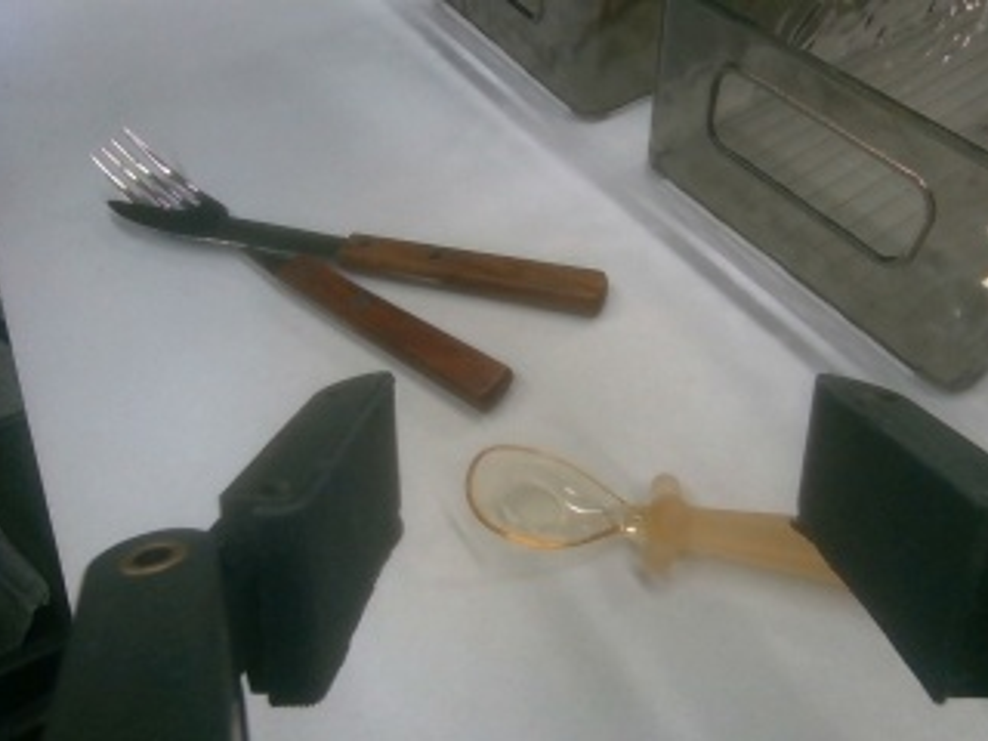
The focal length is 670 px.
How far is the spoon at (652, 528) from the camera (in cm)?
18.8
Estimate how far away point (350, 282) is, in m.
0.235
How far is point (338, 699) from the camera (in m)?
0.167
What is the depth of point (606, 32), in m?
0.269
